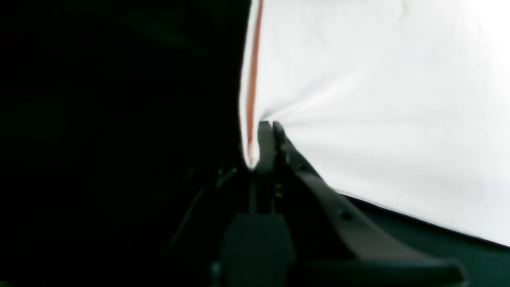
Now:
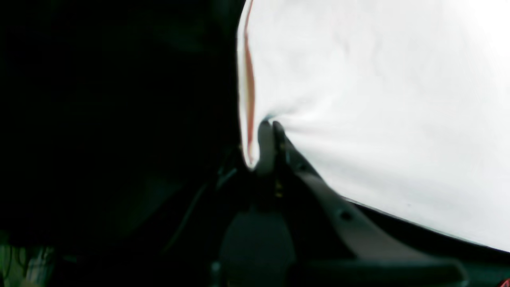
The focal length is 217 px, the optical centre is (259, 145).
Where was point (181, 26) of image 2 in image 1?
[170, 11]
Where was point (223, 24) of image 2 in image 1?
[225, 13]
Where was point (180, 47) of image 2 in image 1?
[167, 38]
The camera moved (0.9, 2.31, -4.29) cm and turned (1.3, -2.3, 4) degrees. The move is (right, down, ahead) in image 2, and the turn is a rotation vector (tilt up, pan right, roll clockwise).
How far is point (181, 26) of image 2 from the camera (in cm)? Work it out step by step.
Same point in image 1: (170, 11)
Lens distortion: small
Corrected for the turn = (170, 11) rotated by (-1.3, 2.3, -4) degrees = (172, 26)
Disparity in x = 172 - 181 = -9 px, too small to triangulate
Depth: about 20.5 cm
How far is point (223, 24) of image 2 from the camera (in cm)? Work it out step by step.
Same point in image 1: (225, 13)
Lens distortion: small
Corrected for the turn = (225, 13) rotated by (-1.3, 2.3, -4) degrees = (225, 23)
Disparity in x = 225 - 223 = 2 px, too small to triangulate
Depth: about 21.3 cm
